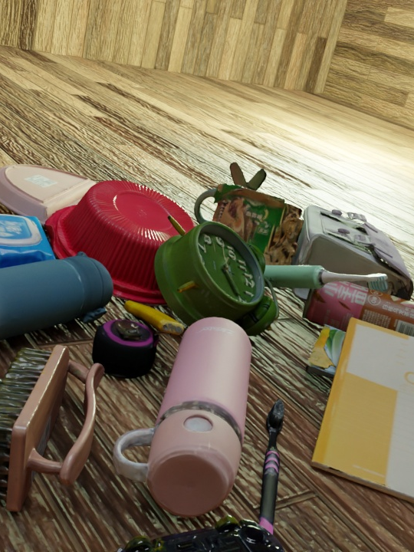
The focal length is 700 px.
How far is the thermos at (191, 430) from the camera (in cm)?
54.2
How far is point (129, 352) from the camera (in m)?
0.609
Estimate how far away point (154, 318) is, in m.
0.666
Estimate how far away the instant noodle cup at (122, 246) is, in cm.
80.9
